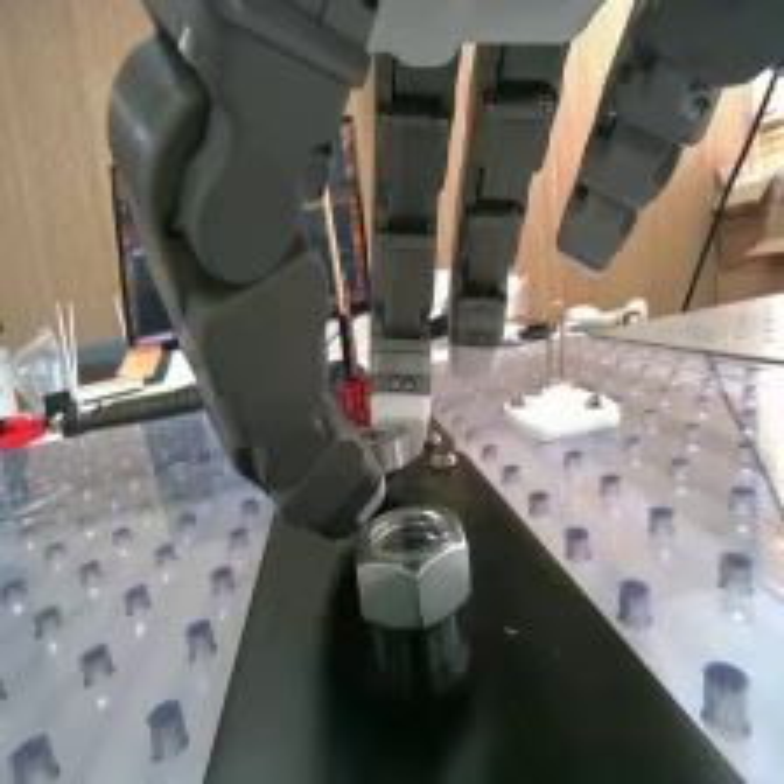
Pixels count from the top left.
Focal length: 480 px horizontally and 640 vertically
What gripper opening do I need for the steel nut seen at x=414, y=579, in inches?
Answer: about 0.7 in
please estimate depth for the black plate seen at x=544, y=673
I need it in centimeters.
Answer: about 7.8 cm
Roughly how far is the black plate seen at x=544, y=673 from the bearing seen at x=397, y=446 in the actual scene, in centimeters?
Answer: about 7.4 cm
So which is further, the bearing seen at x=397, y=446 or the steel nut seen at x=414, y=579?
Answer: the bearing
